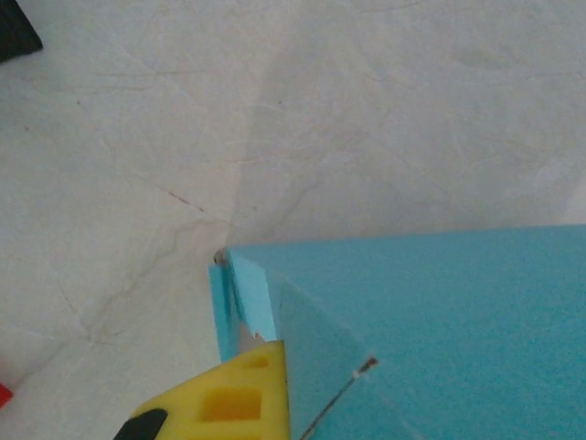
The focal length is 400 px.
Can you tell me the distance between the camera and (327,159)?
0.203 metres

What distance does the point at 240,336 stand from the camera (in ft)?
0.571

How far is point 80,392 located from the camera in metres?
0.160

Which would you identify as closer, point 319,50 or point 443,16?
point 319,50

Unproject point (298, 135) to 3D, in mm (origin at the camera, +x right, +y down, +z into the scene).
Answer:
(3, -42, 199)

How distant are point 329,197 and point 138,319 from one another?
105mm

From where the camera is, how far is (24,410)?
153 mm

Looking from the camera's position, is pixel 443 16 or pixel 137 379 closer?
pixel 137 379

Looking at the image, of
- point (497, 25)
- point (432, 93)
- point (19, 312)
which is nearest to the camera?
point (19, 312)

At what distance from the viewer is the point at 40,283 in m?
0.158

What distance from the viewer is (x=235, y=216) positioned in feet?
0.609

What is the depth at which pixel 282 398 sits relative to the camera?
66 mm

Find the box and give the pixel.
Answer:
(457,336)

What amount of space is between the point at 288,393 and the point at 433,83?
0.689 feet

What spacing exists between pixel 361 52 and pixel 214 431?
204mm

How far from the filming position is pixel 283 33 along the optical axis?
0.660 ft

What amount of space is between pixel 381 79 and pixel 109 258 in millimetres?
164

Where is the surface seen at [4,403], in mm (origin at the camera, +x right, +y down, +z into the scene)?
(-111, 70, 151)
